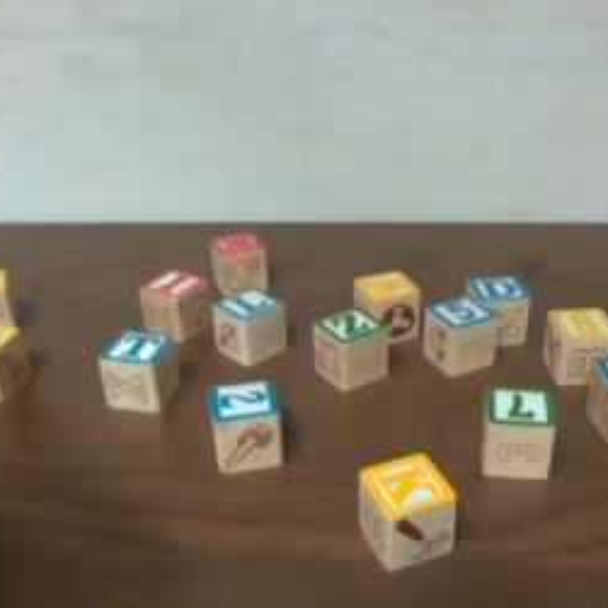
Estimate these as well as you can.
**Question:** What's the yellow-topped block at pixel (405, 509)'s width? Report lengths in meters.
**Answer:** 0.043 m.

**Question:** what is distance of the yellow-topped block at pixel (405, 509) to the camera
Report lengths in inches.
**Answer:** 11.9 in.

